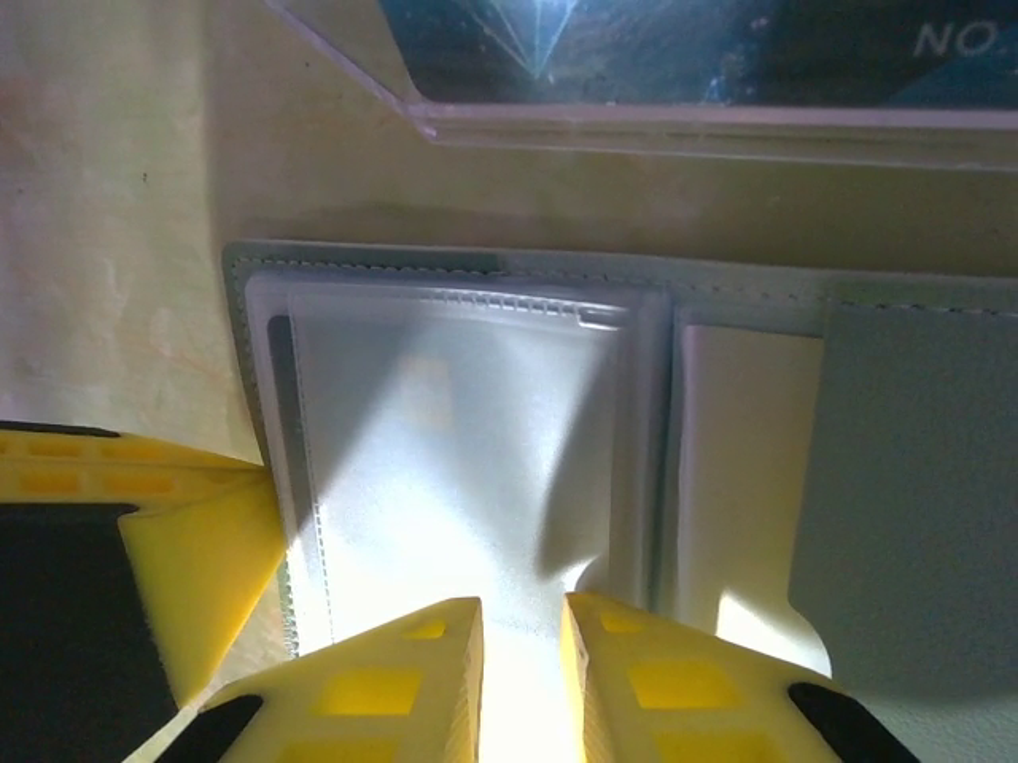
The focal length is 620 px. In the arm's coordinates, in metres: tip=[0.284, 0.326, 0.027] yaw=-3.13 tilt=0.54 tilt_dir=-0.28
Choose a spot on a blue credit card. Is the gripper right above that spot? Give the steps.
Blue credit card: at (850, 54)
Going straight down, the gripper lands at: (543, 603)
Gap right in the picture: about 0.036 m
Gap up in the picture: about 0.074 m
Picture right, in the arm's axes = (cos(yaw), sin(yaw)) = (cos(-3.13), sin(-3.13)) = (-1.000, -0.012)
Picture up, in the arm's axes = (-sin(yaw), cos(yaw)) = (0.012, -1.000)
Move = gap right * picture right + gap up * picture up = 0.036 * (-1.000, -0.012) + 0.074 * (0.012, -1.000) = (-0.035, -0.074) m
New position = tip + move = (0.284, 0.326) + (-0.035, -0.074) = (0.249, 0.252) m
Distance to move = sqrt((-0.035)^2 + (-0.074)^2) = 0.082 m
Lined up (within 0.02 m)? 0.082 >= 0.02, so no
